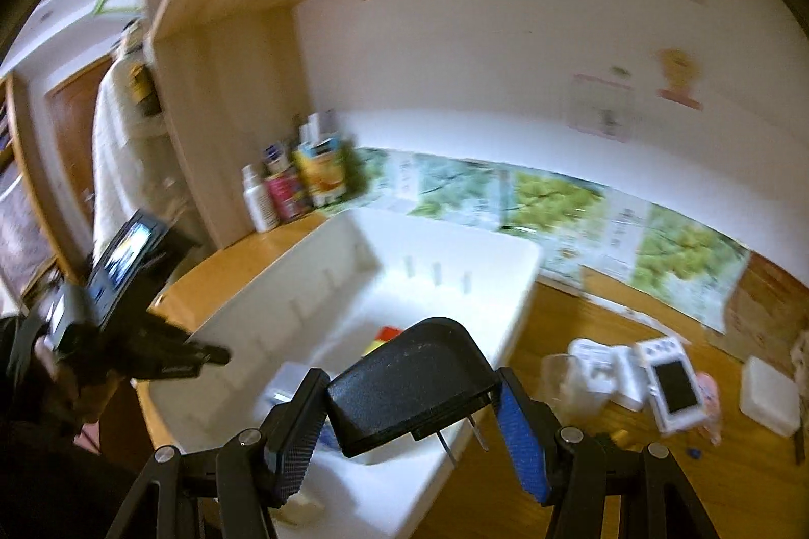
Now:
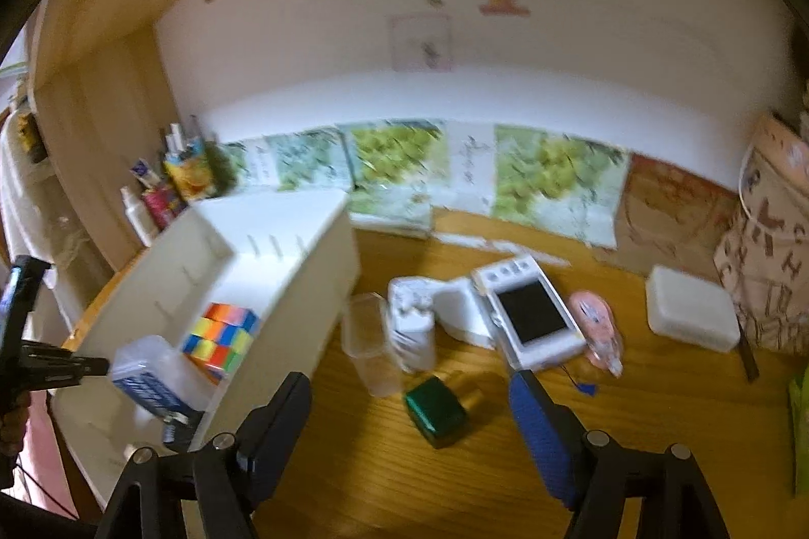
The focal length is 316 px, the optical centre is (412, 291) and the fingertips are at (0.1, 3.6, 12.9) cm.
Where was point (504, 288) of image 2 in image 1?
[657, 362]
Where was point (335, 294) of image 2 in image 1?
[513, 343]
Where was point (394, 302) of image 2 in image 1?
[584, 365]
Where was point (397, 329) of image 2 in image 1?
[585, 389]
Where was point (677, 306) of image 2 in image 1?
[763, 394]
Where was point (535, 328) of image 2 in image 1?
[678, 401]
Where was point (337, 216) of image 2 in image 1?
[536, 271]
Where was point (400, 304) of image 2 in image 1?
[589, 366]
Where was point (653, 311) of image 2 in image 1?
[746, 396]
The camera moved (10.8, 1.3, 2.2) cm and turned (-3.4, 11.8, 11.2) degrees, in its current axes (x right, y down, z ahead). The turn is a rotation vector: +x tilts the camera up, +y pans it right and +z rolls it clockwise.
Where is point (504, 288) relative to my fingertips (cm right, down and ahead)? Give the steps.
Match in image 1: (657, 362)
Lens distortion: too large to triangulate
Depth ≈ 23.5 cm
Right of the camera ≈ 7.0 cm
Down from the camera ≈ -0.2 cm
Offset = (right, down, depth) - fingertips = (7.0, -0.2, 23.5) - (0.1, 3.6, 12.9) = (6.9, -3.8, 10.6) cm
Would closing now pinch that exact spot? no
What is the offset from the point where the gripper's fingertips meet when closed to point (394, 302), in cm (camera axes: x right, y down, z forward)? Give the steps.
Match in image 1: (584, 365)
Lens distortion: too large to triangulate
Depth ≈ 22.1 cm
Right of the camera = (x - centre x) · depth / focal length = (394 - 412) · 22.1 / 316 = -1.3 cm
Down from the camera = (y - centre y) · depth / focal length = (302 - 291) · 22.1 / 316 = 0.8 cm
Offset = (right, down, depth) - fingertips = (-1.3, 0.8, 22.1) - (0.1, 3.6, 12.9) = (-1.4, -2.8, 9.2) cm
Would closing now pinch that exact spot? no
